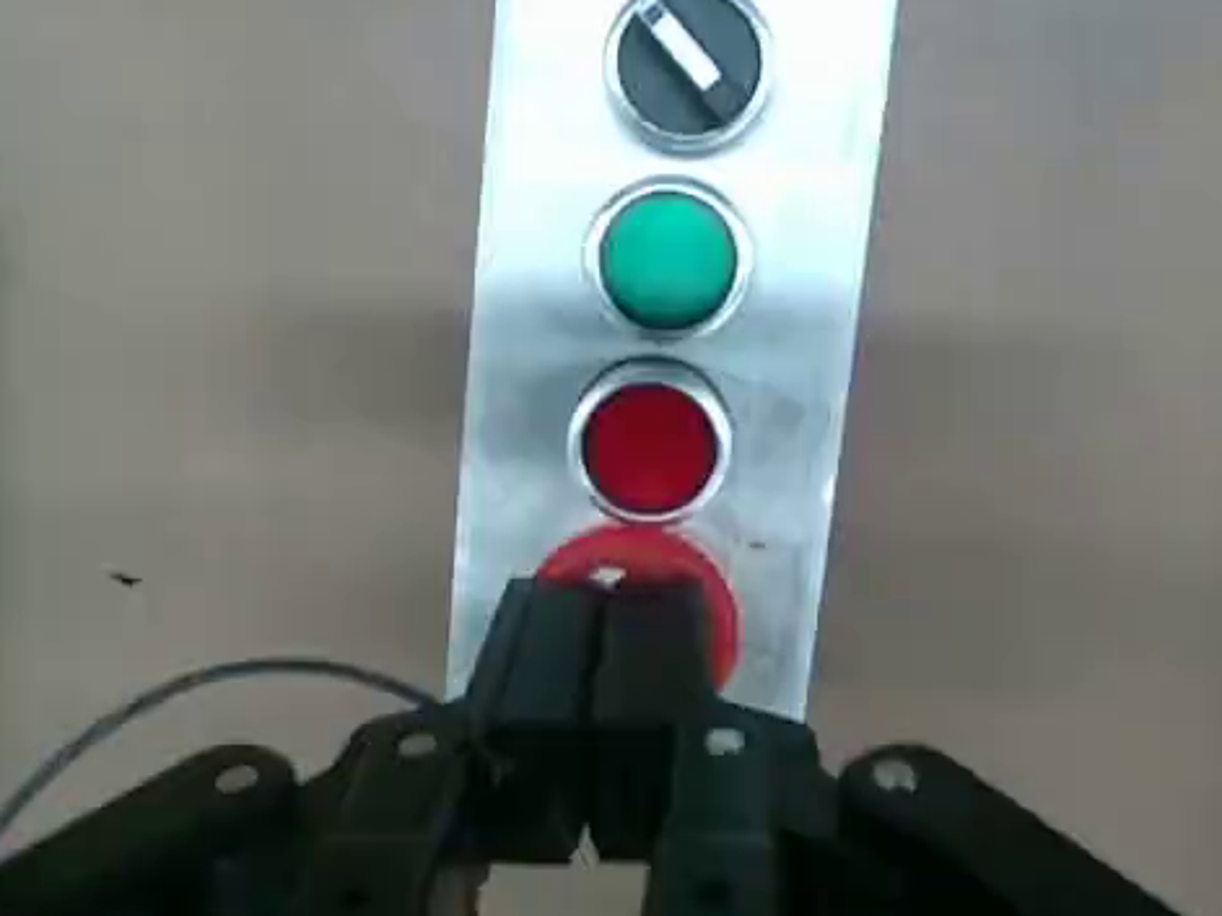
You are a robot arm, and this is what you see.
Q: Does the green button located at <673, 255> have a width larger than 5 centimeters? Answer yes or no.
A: No
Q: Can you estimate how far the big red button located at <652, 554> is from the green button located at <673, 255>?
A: About 5.2 centimeters
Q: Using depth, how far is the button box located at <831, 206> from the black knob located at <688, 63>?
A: About 3.9 centimeters
